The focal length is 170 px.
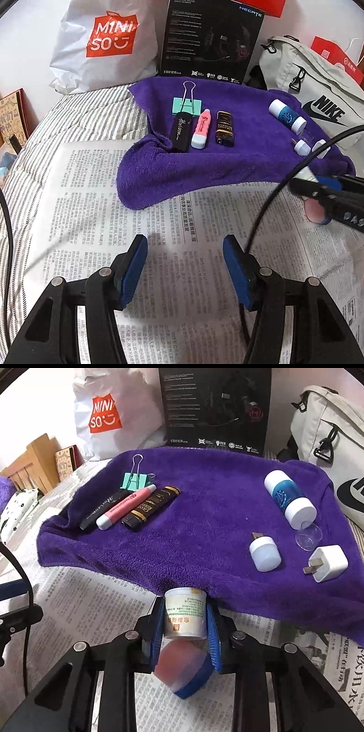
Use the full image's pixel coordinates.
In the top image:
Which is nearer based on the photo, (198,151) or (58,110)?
(198,151)

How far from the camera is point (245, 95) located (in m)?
0.296

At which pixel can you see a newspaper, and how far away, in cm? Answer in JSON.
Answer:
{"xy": [99, 201], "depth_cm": 14.4}

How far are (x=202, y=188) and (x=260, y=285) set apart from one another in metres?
0.113

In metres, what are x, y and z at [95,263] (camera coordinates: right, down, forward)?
(-0.068, 0.062, 0.110)

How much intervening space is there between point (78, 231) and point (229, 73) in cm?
43.8

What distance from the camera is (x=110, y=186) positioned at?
0.155 metres

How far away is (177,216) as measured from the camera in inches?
5.79

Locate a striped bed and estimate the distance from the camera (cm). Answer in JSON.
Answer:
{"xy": [84, 117], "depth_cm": 23.0}

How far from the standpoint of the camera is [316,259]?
5.00 inches

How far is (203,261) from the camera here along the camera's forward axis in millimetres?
123

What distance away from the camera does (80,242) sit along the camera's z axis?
119 millimetres

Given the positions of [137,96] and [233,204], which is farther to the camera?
[137,96]

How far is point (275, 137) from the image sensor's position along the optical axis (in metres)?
0.243

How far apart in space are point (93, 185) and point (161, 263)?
3.88 inches

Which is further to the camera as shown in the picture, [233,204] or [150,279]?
[233,204]

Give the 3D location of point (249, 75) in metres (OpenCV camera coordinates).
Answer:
(0.201, -0.330, 0.426)

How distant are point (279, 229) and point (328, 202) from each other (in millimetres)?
59

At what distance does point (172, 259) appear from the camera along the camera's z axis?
4.79 inches
